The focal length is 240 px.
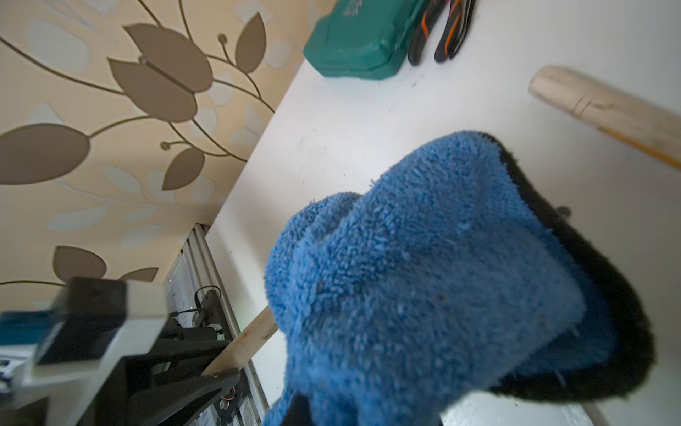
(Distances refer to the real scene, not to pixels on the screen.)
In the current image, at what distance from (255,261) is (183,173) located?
0.998 feet

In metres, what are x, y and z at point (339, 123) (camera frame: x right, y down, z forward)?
(-0.009, -0.124, 0.374)

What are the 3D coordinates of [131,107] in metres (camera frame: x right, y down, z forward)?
(-0.402, -0.176, 0.447)

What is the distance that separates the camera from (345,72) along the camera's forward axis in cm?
38.4

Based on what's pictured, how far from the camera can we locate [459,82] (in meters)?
0.27

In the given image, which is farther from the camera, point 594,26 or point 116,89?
point 116,89

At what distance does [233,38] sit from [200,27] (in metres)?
0.06

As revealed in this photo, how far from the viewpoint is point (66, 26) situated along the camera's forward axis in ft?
1.20

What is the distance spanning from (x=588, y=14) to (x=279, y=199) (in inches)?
16.40

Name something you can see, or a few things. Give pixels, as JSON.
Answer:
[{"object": "rag", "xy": [442, 276]}]

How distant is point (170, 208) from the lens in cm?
55.9

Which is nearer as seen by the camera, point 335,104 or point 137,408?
point 137,408

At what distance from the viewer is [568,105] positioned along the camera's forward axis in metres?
0.19

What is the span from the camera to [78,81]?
1.299 ft

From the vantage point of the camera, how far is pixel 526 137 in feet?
0.71

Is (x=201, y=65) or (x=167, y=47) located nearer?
(x=167, y=47)

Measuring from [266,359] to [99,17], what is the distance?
55.5cm

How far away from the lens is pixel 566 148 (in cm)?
19.7
